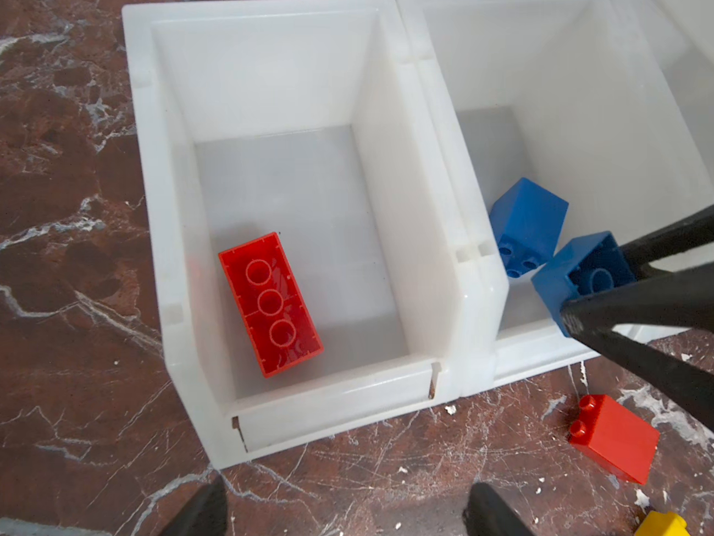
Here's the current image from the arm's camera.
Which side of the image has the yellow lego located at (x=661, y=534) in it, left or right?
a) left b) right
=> b
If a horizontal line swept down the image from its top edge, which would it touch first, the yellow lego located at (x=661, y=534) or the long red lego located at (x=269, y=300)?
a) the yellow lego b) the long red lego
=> b
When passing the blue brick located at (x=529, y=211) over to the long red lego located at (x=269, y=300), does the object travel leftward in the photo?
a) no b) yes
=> b
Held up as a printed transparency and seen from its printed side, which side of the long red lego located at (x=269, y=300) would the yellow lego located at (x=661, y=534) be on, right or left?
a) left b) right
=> b
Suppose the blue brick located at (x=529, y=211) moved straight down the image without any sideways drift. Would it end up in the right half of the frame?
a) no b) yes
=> b
